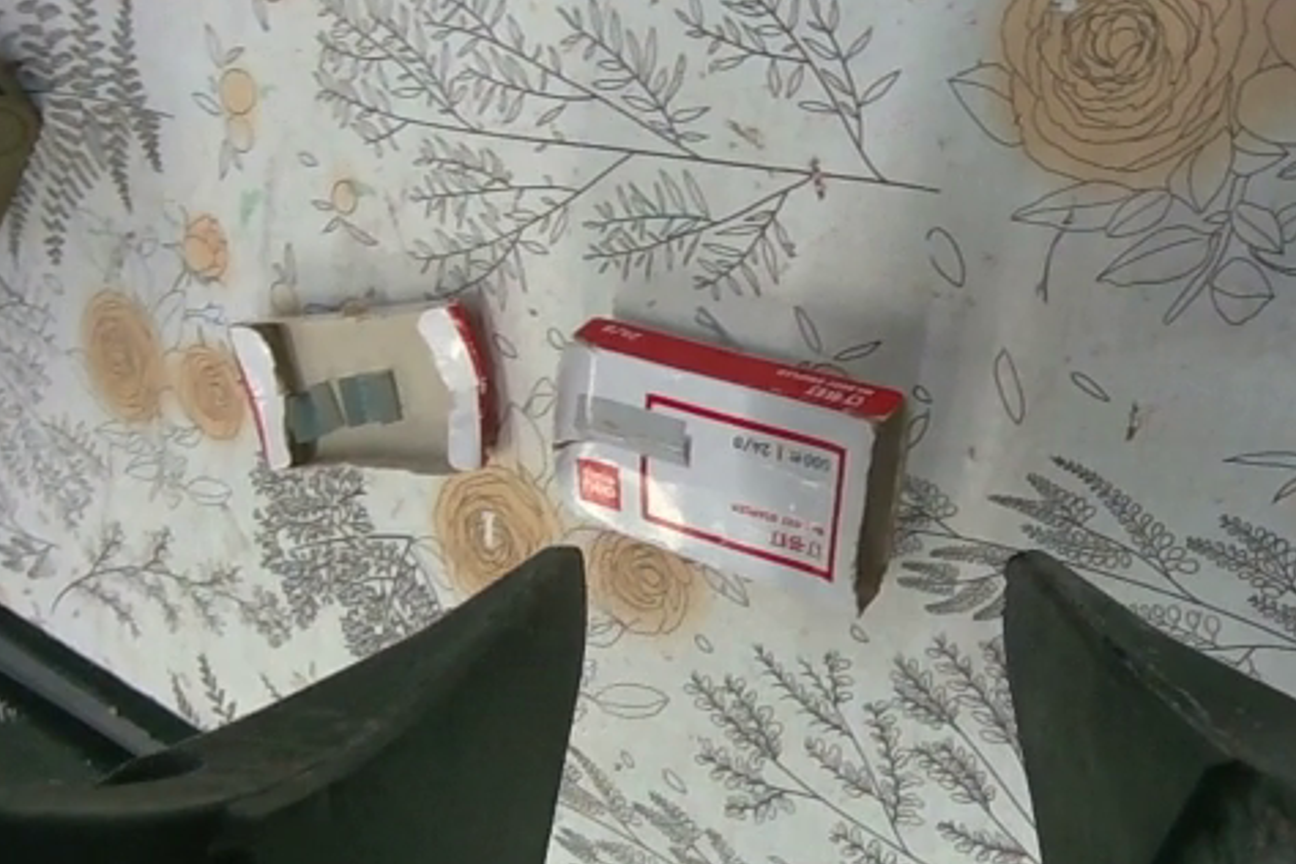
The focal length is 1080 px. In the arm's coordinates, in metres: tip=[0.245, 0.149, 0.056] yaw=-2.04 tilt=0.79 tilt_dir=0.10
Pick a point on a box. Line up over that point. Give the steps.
Box: pixel (747, 463)
Spot straight below the gripper: (936, 485)
Error right in the picture: about -0.031 m
Error up in the picture: about 0.003 m
Picture right, in the arm's axes = (cos(yaw), sin(yaw)) = (cos(-2.04), sin(-2.04)) = (-0.452, -0.892)
Picture up, in the arm's axes = (-sin(yaw), cos(yaw)) = (0.892, -0.452)
Move = error right * picture right + error up * picture up = -0.031 * (-0.452, -0.892) + 0.003 * (0.892, -0.452) = (0.017, 0.026) m
Target = tip + move = (0.245, 0.149) + (0.017, 0.026) = (0.262, 0.175) m
Length of the move = sqrt(0.017^2 + 0.026^2) = 0.031 m
Already lined up (within 0.02 m)? 0.031 >= 0.02, so no
